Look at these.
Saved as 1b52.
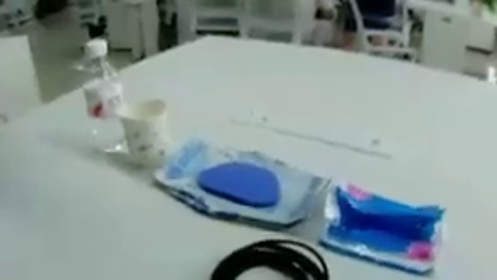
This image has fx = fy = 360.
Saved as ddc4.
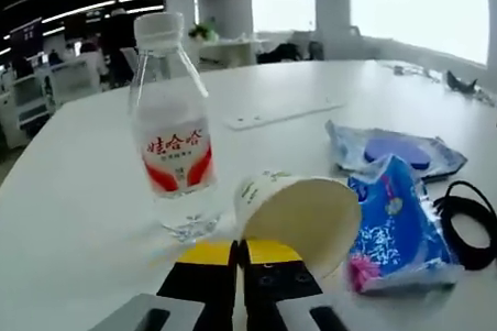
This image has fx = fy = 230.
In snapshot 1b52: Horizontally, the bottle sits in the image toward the left.
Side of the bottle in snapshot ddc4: left.
